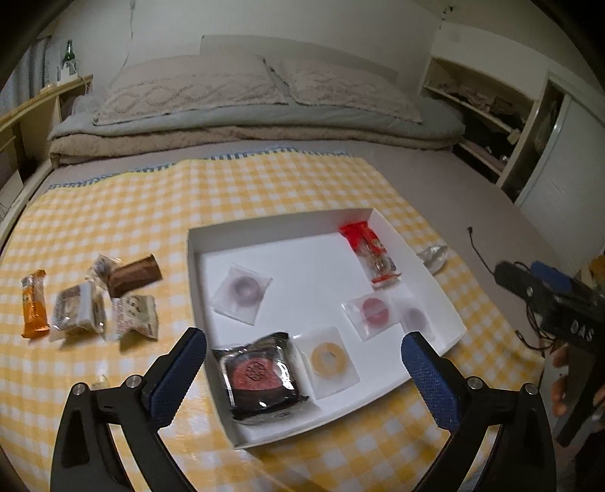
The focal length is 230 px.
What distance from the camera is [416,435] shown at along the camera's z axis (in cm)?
20.5

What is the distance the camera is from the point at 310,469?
17.3cm

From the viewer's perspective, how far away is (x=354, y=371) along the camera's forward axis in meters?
0.254

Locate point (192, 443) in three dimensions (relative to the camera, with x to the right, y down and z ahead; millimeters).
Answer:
(-112, 175, 167)

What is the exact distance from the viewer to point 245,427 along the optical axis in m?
0.193

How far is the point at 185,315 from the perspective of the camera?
26.3cm

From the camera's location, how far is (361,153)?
0.744m

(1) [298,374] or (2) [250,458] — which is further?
(1) [298,374]

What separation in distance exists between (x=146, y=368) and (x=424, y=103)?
5.035 ft

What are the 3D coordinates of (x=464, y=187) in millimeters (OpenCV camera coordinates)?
(644, -318, 764)

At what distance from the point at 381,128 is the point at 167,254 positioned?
92.4 cm

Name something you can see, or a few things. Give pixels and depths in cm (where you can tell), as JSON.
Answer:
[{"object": "red round cake", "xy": [261, 379], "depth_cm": 20.2}, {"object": "brown bar", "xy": [132, 278], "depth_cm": 26.3}, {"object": "yellow checked cloth", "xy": [265, 197], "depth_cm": 44.1}, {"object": "white tray", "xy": [197, 273]}, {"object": "red snack pack", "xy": [368, 252], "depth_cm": 35.7}, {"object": "purple ring bag", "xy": [415, 318]}]

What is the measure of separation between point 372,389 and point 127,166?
0.745 m

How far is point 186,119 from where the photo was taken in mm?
555

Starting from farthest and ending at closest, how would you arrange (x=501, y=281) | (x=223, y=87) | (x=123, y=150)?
(x=223, y=87), (x=123, y=150), (x=501, y=281)

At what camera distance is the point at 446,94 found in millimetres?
1007

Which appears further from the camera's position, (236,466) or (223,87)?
(223,87)

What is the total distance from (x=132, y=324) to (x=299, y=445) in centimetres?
22.3
